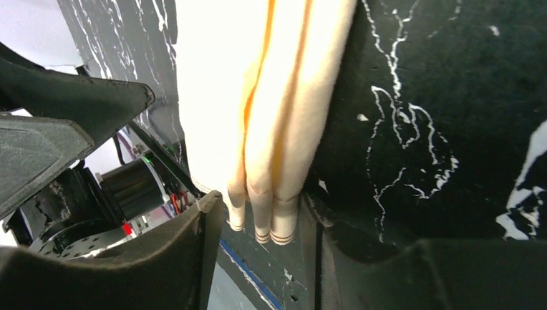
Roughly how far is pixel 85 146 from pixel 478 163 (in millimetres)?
139

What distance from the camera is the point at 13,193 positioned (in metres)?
0.13

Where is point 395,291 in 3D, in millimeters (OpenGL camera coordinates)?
(19, -21, -47)

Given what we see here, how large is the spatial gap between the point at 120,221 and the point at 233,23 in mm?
286

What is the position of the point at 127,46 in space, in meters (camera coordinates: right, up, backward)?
(-0.129, 0.097, -0.277)

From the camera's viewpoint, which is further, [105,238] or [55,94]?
[105,238]

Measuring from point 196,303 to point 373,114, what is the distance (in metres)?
0.09

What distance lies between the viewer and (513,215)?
79 mm

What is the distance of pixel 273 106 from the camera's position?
0.11m

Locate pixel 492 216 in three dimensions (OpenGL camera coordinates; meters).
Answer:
(0.060, -0.017, -0.084)

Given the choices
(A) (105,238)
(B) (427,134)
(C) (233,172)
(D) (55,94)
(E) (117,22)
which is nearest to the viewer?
(B) (427,134)

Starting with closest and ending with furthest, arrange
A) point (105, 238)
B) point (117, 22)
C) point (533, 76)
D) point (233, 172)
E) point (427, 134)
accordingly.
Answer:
point (533, 76)
point (427, 134)
point (233, 172)
point (117, 22)
point (105, 238)

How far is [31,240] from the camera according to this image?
289 millimetres

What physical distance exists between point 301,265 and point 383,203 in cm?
9.3

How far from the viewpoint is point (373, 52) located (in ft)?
0.30

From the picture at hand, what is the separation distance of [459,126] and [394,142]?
21 millimetres

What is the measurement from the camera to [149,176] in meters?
0.34

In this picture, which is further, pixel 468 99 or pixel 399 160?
pixel 399 160

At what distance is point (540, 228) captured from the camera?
0.07 m

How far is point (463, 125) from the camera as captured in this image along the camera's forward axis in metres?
0.08

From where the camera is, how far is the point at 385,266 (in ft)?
0.14

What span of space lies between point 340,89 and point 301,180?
4.1 centimetres

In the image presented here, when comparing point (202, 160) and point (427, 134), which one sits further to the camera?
point (202, 160)
